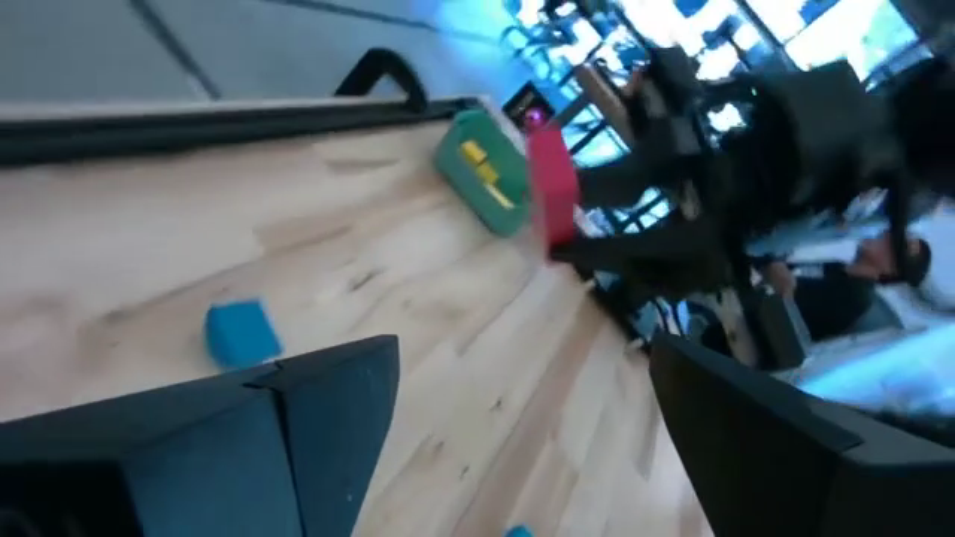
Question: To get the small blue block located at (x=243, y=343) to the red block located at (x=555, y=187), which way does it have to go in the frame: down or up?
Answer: up

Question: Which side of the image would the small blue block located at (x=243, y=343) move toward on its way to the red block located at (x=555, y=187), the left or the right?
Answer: right

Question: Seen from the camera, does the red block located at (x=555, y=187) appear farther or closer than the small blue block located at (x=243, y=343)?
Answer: closer

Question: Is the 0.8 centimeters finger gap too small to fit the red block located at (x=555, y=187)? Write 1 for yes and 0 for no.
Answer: 1

